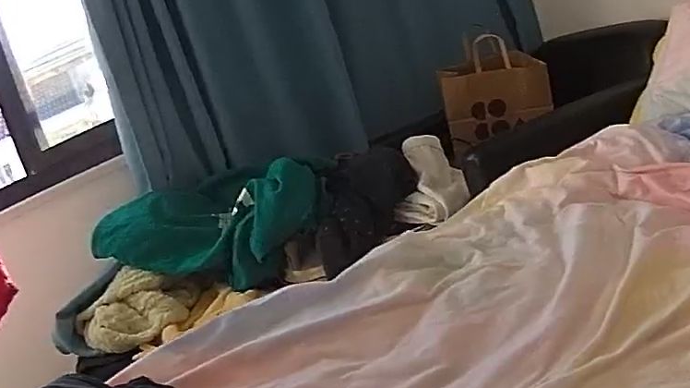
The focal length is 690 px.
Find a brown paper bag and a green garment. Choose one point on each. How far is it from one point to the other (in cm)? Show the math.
Brown paper bag: at (491, 96), depth ≈ 171.8 cm
Green garment: at (229, 229), depth ≈ 149.0 cm
Gap across the image ≈ 72.0 cm
Depth gap = 171.8 - 149.0 = 22.8 cm
Straight-line distance = √(gap across the image² + depth gap²) = √(72.0² + 22.8²) = 75.5 cm
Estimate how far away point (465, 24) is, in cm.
193.6
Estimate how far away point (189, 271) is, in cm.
149.5
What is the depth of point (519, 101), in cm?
170.1
